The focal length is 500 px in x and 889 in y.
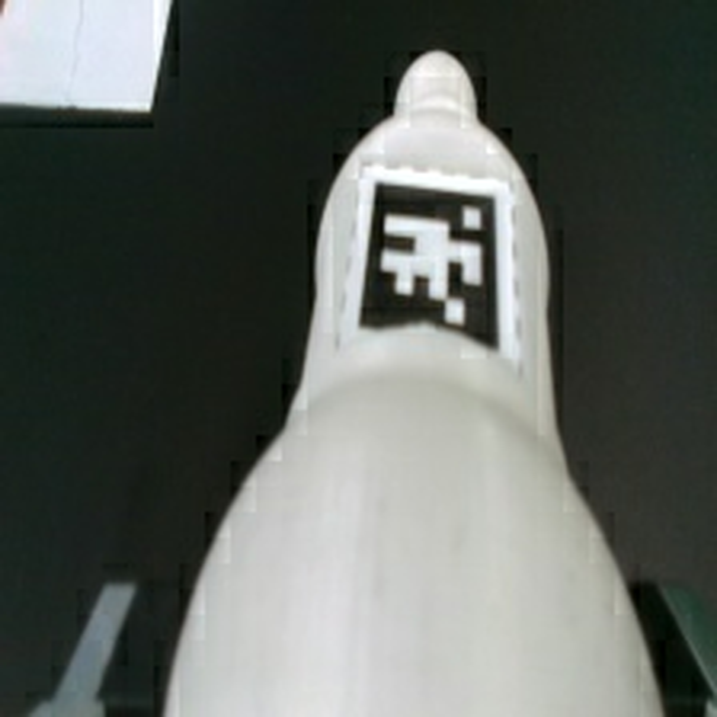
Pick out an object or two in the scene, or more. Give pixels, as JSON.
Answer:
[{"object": "white bulb", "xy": [401, 449]}]

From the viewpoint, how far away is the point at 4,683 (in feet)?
0.314

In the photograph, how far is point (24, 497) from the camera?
10.8cm

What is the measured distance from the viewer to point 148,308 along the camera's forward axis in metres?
0.125

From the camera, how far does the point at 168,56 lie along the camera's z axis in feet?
0.515

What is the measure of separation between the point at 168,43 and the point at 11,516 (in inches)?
3.61

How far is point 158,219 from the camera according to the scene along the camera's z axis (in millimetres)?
135

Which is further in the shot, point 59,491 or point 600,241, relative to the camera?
point 600,241

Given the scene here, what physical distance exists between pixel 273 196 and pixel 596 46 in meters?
0.111

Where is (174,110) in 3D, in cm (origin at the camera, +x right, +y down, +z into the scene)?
(-5.6, -4.0, 14.9)

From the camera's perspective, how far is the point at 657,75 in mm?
165

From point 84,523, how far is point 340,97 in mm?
95

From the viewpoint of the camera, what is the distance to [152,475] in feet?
0.365

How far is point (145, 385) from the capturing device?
11.8 centimetres

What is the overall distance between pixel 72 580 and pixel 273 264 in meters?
0.060

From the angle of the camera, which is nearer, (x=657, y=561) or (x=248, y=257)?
(x=657, y=561)

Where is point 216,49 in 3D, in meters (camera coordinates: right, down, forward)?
(-0.046, -0.053, 0.159)

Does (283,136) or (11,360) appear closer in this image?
(11,360)
